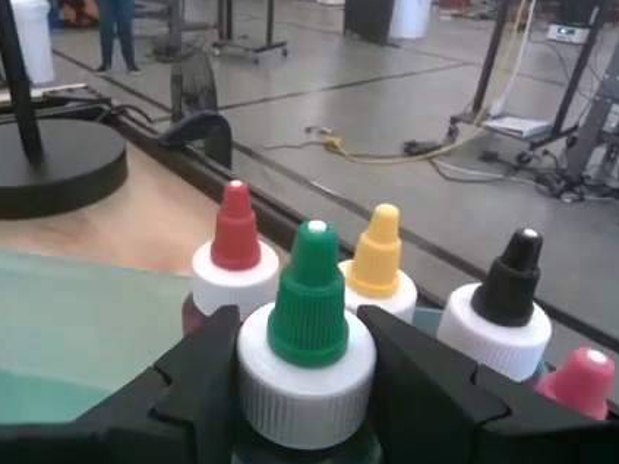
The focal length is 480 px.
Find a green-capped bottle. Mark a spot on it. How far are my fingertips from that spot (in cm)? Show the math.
Where the fingertips would meet: pixel (299, 322), depth ≈ 10.9 cm
Green-capped bottle: pixel (306, 359), depth ≈ 8.3 cm
Forward = object depth − fingertip depth = 8.3 − 10.9 = -2.6 cm
Right of the fingertips ≈ -0.1 cm
Down from the fingertips ≈ 0.2 cm
Distance = √(forward² + right² + down²) = √((-2.6)² + (-0.1)² + 0.2²) = 2.6 cm
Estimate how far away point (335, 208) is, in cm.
208.9
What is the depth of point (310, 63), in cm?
420.0
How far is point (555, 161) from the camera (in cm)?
251.8
